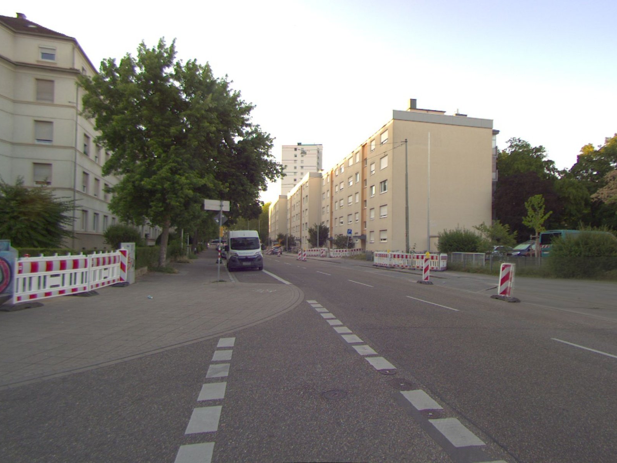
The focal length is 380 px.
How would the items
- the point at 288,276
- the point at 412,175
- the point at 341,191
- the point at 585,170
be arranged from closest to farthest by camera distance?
the point at 288,276
the point at 412,175
the point at 585,170
the point at 341,191

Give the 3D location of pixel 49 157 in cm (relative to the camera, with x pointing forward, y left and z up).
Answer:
(2905, 1915, 524)

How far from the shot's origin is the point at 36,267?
371 inches

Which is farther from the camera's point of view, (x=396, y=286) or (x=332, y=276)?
(x=332, y=276)

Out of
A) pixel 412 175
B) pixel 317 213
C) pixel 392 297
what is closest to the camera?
pixel 392 297

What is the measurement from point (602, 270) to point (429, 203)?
1240 inches

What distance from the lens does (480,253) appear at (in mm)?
24481

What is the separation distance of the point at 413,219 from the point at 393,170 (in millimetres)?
5731

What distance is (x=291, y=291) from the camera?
11948 mm

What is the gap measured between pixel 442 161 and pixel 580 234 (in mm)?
25834

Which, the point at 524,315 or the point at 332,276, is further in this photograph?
the point at 332,276

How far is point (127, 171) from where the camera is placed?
18343 mm

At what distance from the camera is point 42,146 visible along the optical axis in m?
28.9

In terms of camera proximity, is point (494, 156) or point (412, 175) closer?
point (412, 175)

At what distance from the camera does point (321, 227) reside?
62.3 metres

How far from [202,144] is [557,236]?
726 inches

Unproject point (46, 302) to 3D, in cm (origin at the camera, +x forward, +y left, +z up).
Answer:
(953, 635, -166)

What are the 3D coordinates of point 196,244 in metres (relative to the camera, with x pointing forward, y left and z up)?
(59.83, 17.35, -1.93)

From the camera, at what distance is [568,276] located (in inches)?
477

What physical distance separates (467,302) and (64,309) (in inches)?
410

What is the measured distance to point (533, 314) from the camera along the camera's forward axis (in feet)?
29.9

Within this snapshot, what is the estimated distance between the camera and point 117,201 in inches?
709

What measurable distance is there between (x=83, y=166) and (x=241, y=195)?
1818cm
